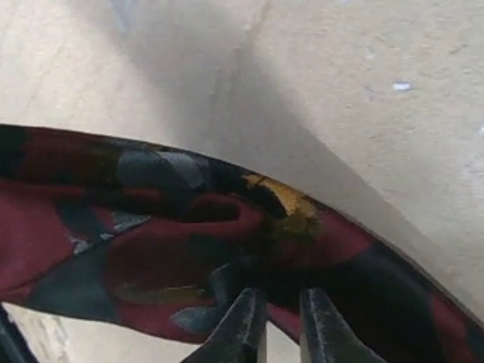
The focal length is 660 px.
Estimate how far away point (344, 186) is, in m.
0.145
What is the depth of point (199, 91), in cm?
17.2
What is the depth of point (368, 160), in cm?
13.9
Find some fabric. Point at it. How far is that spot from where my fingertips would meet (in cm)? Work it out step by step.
Where the fingertips would meet: at (282, 300), depth ≈ 15.0 cm
Fabric: at (119, 231), depth ≈ 13.0 cm
Forward = object depth - fingertip depth = 13.0 - 15.0 = -2.0 cm
Right of the fingertips ≈ -3.2 cm
Down from the fingertips ≈ -1.6 cm
Total distance = √(forward² + right² + down²) = √((-2.0)² + (-3.2)² + (-1.6)²) = 4.1 cm
